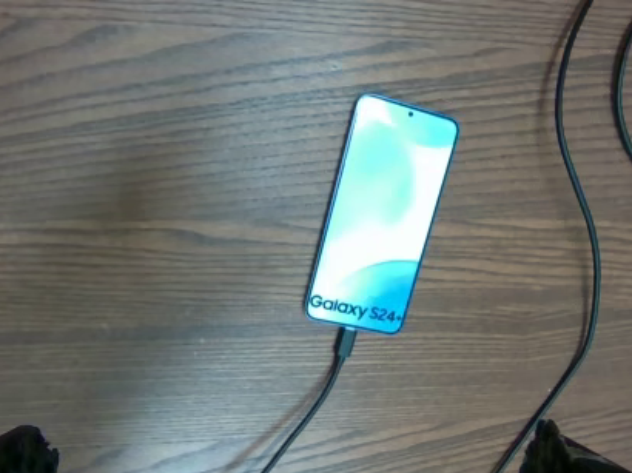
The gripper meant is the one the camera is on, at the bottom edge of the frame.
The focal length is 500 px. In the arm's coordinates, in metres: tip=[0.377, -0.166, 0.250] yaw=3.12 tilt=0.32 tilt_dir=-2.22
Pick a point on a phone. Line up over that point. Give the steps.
Phone: pixel (401, 144)
Going straight down, the gripper lands at: (220, 254)
Gap right in the image ≈ 0.121 m
Gap up in the image ≈ 0.076 m
Image right, in the arm's axes = (cos(yaw), sin(yaw)) = (cos(3.12), sin(3.12)) = (-1.000, 0.022)
Image up, in the arm's axes = (-sin(yaw), cos(yaw)) = (-0.022, -1.000)
Move = gap right · image right + gap up · image up = 0.121 · (-1.000, 0.022) + 0.076 · (-0.022, -1.000) = (-0.123, -0.073) m
New position = tip + move = (0.377, -0.166) + (-0.123, -0.073) = (0.254, -0.239) m
Distance to move = √((-0.123)² + (-0.073)²) = 0.143 m
Lined up before the move (within 0.02 m)? 0.143 ≥ 0.02, so no
